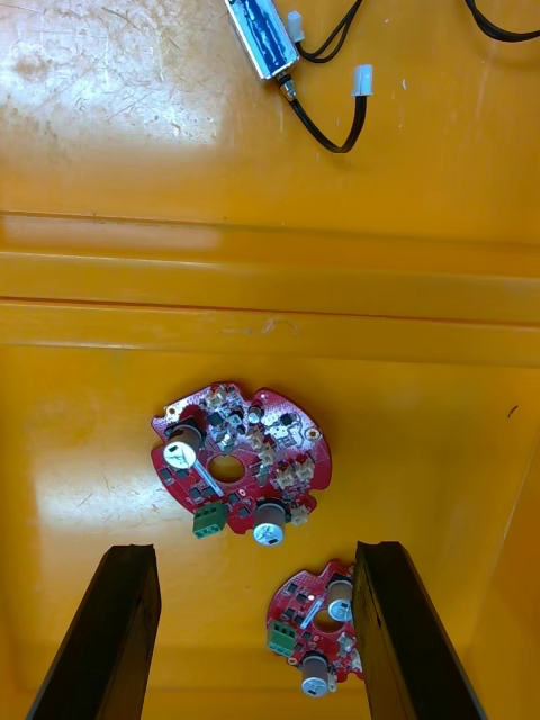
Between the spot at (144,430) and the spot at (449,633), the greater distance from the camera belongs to the spot at (449,633).
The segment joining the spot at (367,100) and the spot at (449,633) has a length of 32 centimetres.
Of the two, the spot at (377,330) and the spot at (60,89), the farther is the spot at (60,89).
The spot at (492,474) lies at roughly 24 centimetres from the camera.
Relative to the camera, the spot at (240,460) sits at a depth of 22 centimetres.
